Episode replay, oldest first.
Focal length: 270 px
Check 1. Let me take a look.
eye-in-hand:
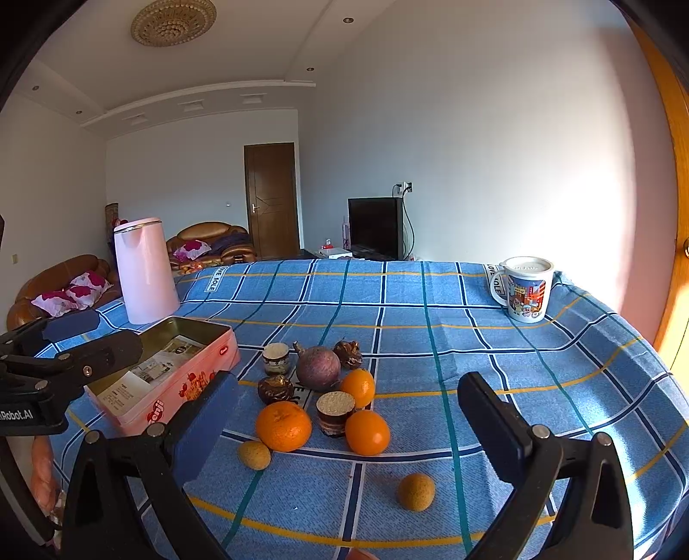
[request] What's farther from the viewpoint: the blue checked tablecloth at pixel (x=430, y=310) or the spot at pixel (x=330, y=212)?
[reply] Farther: the spot at pixel (x=330, y=212)
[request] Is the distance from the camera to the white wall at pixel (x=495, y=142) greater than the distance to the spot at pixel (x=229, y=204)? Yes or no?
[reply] no
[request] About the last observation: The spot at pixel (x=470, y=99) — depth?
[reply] 1.02 m, roughly.
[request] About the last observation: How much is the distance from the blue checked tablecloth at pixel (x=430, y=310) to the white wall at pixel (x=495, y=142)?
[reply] Just about 1.12 m.
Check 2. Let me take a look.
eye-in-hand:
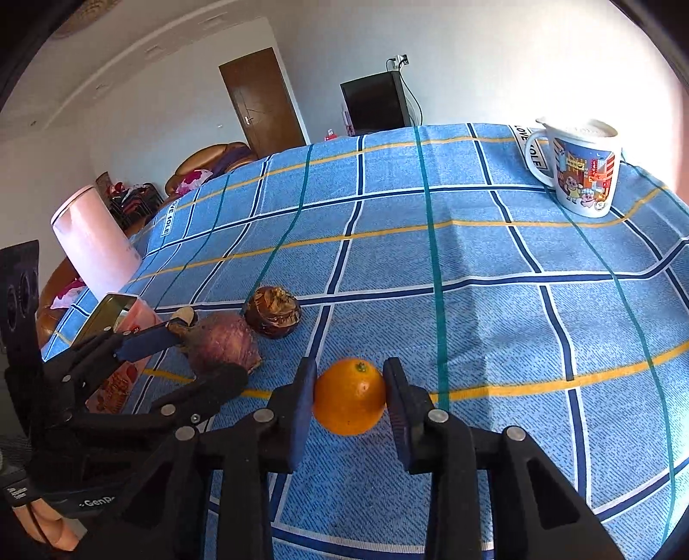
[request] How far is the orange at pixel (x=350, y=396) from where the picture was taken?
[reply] Maybe 0.10 m.
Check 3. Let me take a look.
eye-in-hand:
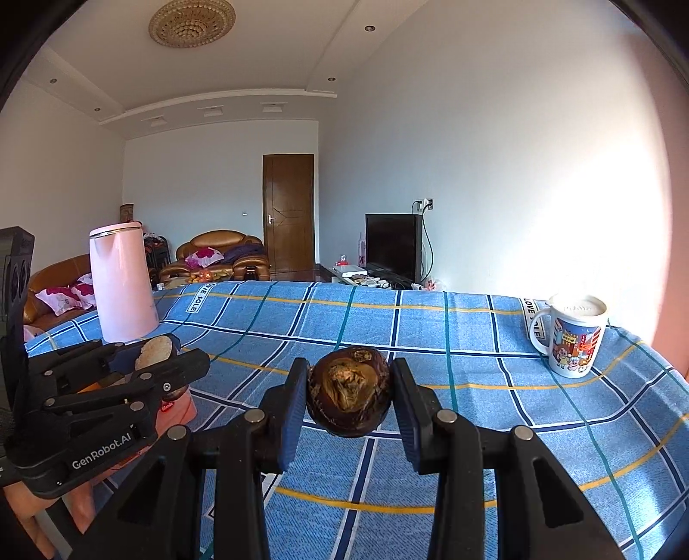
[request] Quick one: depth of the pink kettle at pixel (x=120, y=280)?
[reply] That's 0.34 m.
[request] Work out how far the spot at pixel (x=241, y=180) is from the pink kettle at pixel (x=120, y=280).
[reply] Around 4.05 m, point to point.
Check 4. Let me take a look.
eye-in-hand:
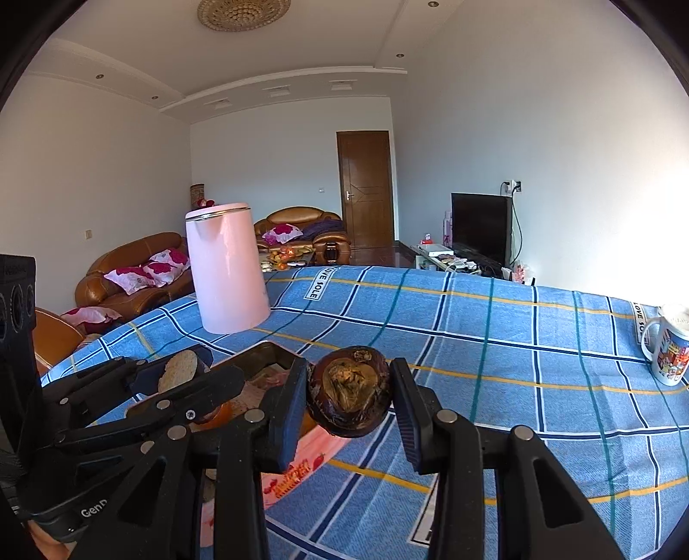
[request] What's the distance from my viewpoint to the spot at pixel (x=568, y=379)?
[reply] The spot at pixel (x=568, y=379) sits about 0.23 m away.
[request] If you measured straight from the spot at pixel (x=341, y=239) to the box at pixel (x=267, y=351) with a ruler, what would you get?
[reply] Roughly 3.18 m in a straight line.
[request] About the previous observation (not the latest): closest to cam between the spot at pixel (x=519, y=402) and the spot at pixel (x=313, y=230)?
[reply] The spot at pixel (x=519, y=402), it seems.
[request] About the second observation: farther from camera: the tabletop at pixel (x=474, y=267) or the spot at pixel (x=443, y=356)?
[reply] The tabletop at pixel (x=474, y=267) is farther.
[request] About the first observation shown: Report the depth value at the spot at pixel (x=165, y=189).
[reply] Approximately 3.22 m.
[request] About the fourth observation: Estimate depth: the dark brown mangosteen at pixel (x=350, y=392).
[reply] It's 0.10 m away.
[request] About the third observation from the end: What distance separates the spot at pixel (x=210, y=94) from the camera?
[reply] Roughly 2.66 m from the viewpoint.
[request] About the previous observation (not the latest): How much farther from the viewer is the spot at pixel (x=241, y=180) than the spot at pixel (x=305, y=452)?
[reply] About 3.52 m further away.
